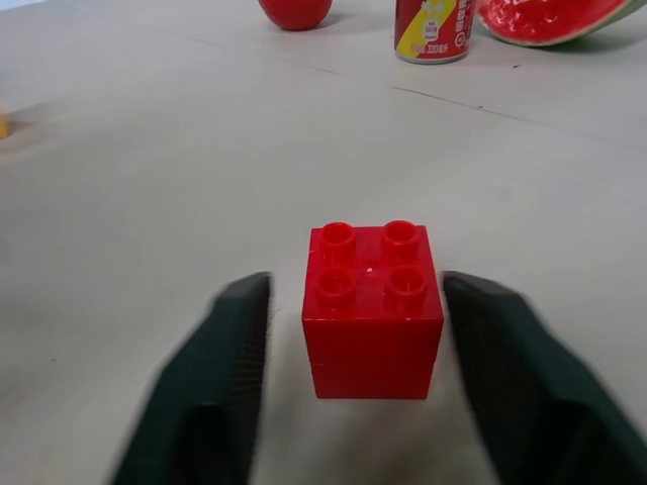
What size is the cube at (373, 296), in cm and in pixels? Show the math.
Physical span ≈ 4.6 cm
Endpoints: (373, 226), (373, 398)
Span in pixels = 398 − 226 = 172 px
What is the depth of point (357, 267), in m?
0.099
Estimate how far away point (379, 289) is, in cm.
9.3
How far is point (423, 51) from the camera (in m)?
0.281
